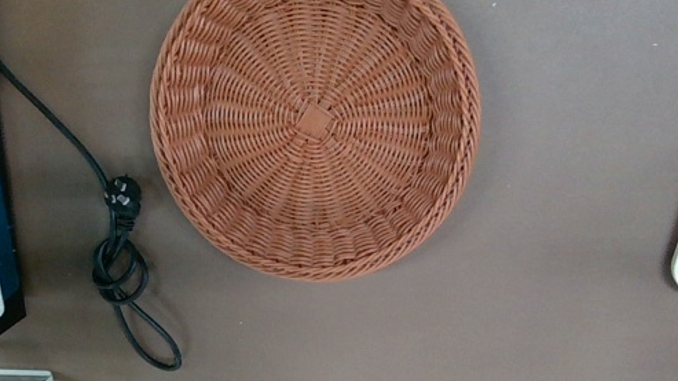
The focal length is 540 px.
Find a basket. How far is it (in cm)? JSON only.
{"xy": [316, 102], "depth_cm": 50.2}
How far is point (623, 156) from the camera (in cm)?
51.0
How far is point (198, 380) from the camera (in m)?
0.619
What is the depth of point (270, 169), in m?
0.528
